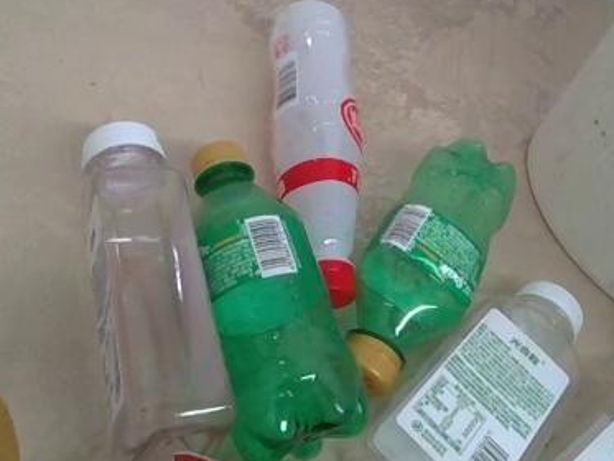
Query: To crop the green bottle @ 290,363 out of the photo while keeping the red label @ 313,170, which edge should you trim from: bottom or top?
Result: bottom
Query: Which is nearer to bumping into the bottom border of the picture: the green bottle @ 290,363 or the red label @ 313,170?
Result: the green bottle
